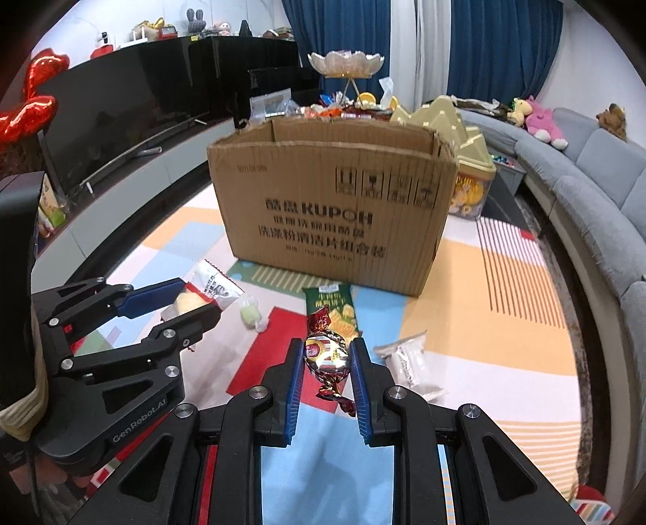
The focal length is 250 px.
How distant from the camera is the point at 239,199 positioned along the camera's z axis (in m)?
0.23

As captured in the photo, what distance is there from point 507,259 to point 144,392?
42.3 cm

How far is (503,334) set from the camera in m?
0.22

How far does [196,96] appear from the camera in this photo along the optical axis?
1.27m

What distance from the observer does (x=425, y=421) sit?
59 millimetres

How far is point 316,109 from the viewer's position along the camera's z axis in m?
0.57

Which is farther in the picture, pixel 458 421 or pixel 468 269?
pixel 468 269

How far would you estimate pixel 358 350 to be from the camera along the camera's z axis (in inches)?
4.09

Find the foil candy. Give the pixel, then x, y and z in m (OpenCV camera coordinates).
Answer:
[326,355], at (0.000, 0.035, 0.109)

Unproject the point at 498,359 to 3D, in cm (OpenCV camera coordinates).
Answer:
(17.6, 8.3, 20.1)

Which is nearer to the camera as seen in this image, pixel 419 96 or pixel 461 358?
pixel 461 358

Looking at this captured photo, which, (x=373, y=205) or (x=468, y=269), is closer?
(x=373, y=205)

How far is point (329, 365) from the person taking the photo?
0.11m

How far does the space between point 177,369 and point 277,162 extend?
6.85 inches

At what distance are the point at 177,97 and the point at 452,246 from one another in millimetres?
1879

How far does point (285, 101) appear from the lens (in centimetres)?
56.6

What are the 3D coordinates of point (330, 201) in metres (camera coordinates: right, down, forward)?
(0.003, -0.065, 0.207)

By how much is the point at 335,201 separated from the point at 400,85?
2501 mm
